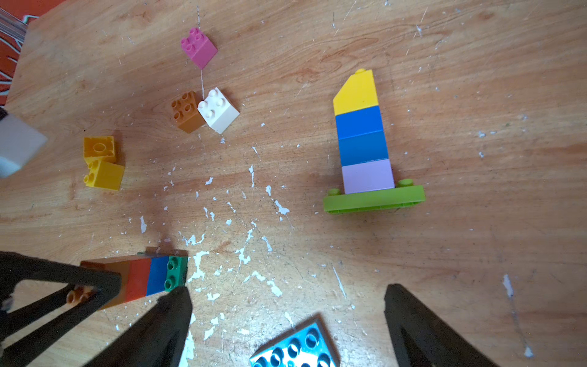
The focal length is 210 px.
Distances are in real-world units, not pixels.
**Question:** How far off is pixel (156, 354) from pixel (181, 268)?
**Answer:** 15 centimeters

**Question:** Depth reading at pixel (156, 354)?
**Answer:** 8 centimeters

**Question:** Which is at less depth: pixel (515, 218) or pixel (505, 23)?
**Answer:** pixel (515, 218)

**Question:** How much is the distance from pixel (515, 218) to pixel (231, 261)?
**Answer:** 22 centimeters

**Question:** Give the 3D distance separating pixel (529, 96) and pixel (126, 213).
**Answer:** 41 centimeters

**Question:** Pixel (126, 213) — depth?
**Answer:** 26 centimeters

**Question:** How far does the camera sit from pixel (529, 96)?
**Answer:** 15 centimeters

